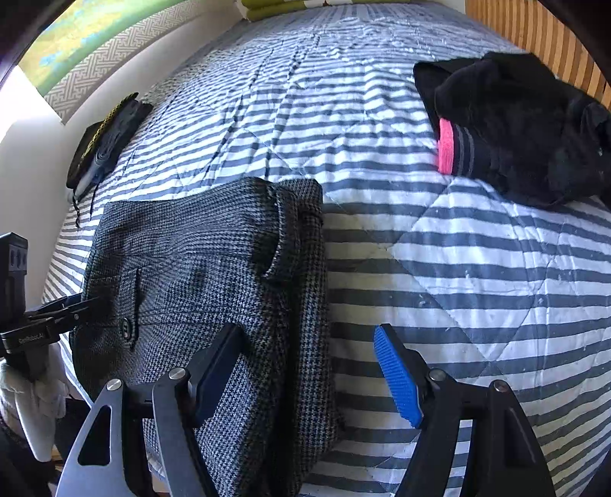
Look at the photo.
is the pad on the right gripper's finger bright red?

no, it's bright blue

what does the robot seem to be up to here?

folding or sorting clothes on a bed

Work out how far the striped quilt located at column 438, row 267 is from the camera's viewpoint. (in centimeters) Round it.

13

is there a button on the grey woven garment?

yes, a dark one

